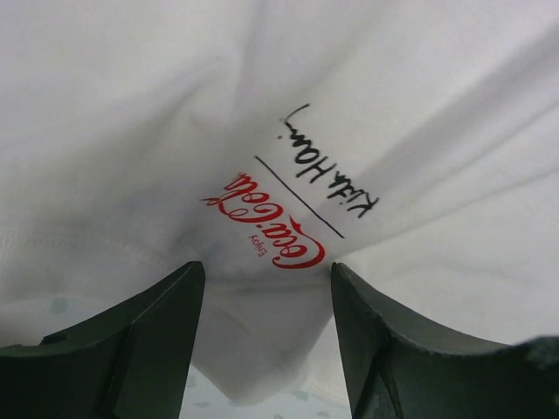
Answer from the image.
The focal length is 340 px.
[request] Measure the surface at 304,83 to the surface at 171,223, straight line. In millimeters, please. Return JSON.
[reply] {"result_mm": 79}
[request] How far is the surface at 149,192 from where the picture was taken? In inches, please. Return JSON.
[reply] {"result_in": 5.5}
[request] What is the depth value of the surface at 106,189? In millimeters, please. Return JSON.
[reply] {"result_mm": 136}
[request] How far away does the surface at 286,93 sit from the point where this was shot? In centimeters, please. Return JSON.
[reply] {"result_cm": 13.3}
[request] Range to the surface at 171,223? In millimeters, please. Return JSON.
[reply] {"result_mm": 145}
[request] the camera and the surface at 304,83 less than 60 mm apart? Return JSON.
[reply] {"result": false}
